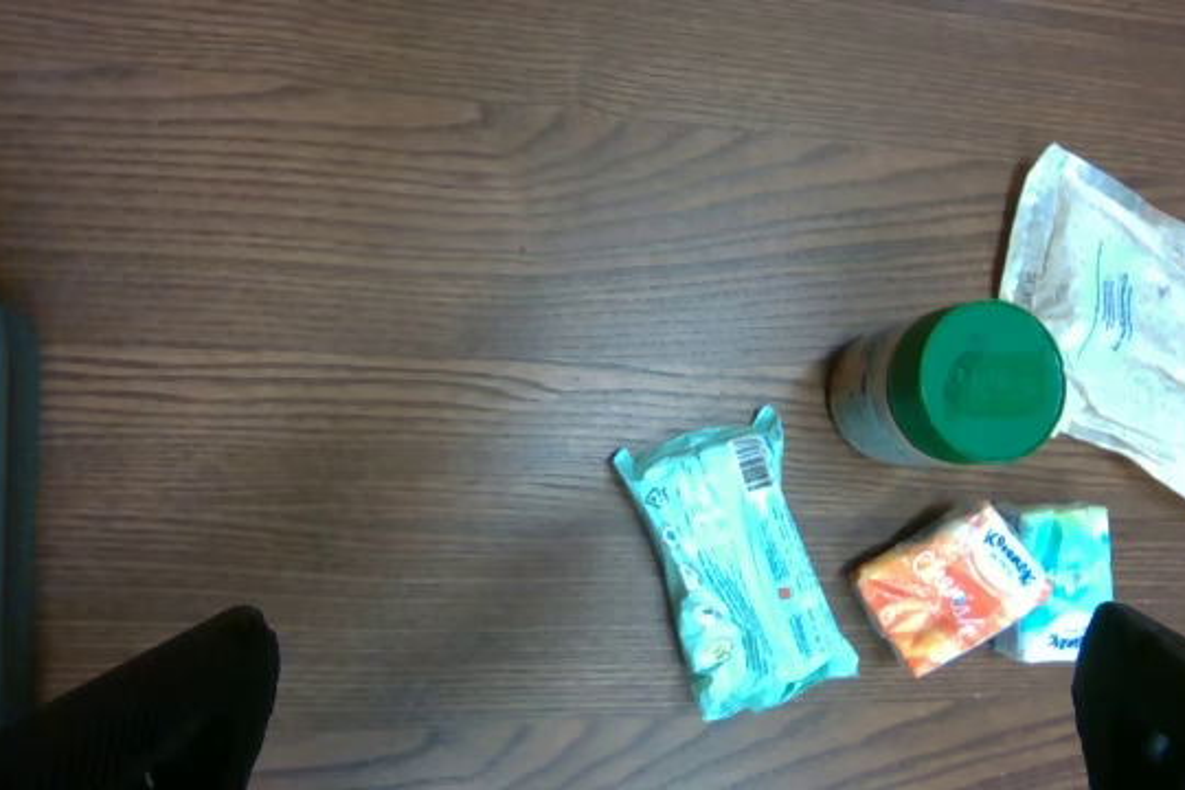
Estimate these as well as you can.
- I'd like to know the width of the orange pack. Answer in a sentence. If it isn't there, say 'None'.
- To grasp the orange pack, the gripper must open about 7.6 cm.
